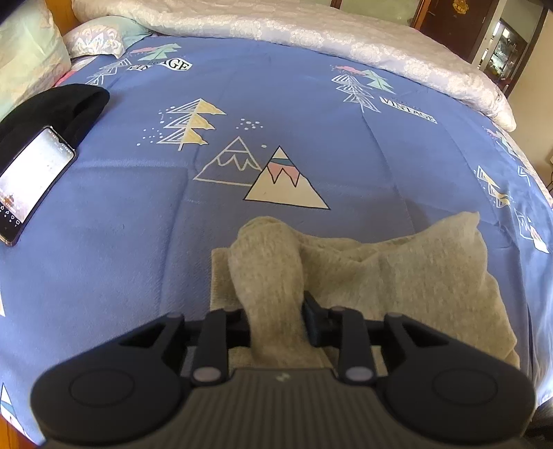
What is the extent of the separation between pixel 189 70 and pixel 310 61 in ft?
1.057

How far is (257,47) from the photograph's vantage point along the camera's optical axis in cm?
57.0

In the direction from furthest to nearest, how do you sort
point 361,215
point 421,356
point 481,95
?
point 481,95 > point 361,215 > point 421,356

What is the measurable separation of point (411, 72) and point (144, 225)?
0.895 metres

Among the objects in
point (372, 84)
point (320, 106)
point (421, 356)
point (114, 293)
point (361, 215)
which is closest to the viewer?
point (421, 356)

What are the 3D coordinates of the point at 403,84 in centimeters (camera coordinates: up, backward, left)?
(46.8, -62.8, -36.9)

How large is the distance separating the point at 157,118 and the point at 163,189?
15.3 cm

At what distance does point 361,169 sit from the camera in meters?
0.327

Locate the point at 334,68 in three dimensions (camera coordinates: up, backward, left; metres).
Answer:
(0.439, -0.561, -0.132)

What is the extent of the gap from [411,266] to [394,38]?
109.6 centimetres

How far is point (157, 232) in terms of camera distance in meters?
0.218

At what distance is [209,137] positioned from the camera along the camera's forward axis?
1.011 feet

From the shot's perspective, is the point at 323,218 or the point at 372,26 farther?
the point at 372,26

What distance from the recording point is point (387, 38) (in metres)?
0.730

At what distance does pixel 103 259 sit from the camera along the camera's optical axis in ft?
0.627

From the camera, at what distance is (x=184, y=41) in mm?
552

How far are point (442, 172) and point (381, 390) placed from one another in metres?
0.433

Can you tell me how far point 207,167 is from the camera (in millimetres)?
278

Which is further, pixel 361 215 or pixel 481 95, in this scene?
pixel 481 95

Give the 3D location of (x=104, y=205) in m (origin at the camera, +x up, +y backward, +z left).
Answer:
(0.033, -0.223, 0.190)

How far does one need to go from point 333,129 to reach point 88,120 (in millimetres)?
386

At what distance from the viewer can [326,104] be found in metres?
0.420

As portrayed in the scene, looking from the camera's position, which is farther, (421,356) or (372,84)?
(372,84)
